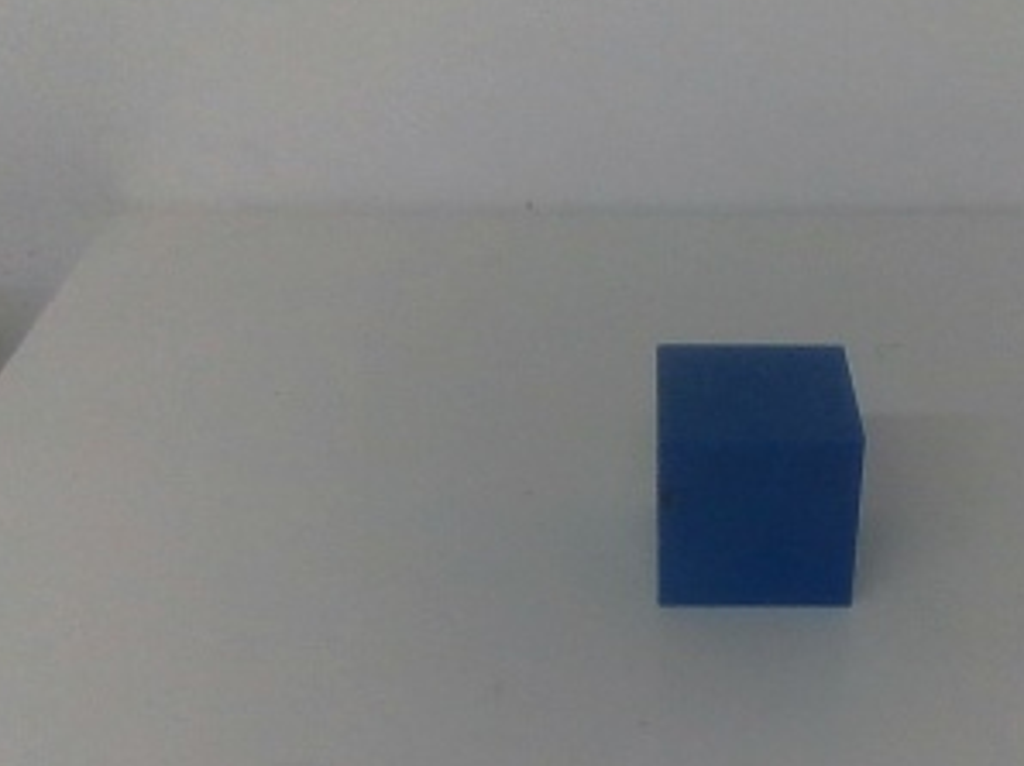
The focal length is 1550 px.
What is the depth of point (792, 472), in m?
0.371
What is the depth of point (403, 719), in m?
0.364
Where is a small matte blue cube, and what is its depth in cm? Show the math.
Location: (764, 434)
Endpoints: (761, 348), (761, 602)
Span in pixels = 602 - 348 = 254 px
True span ≈ 6.6 cm
Depth = focal length × true span / span in pixels = 1550 × 6.6 / 254 = 40.3 cm
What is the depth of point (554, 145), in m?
0.614
